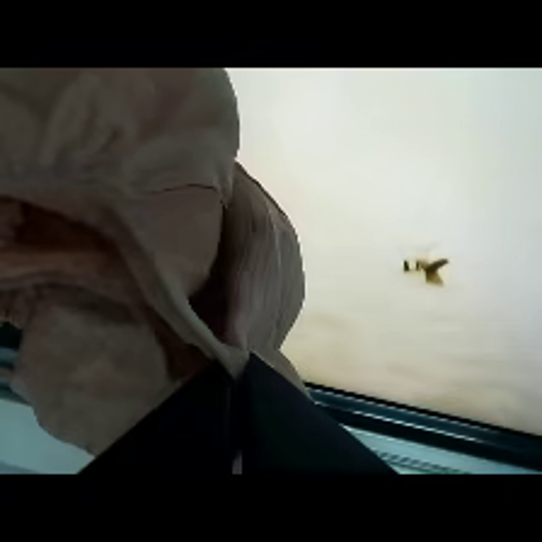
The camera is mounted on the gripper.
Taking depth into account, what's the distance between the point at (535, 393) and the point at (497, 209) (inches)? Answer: 5.6 inches
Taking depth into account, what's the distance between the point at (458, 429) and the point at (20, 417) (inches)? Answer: 14.7 inches
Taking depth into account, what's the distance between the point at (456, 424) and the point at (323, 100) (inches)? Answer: 10.7 inches
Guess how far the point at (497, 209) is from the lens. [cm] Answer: 40.4 centimeters
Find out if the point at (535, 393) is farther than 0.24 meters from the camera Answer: yes
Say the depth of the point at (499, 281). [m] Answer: 0.412 meters
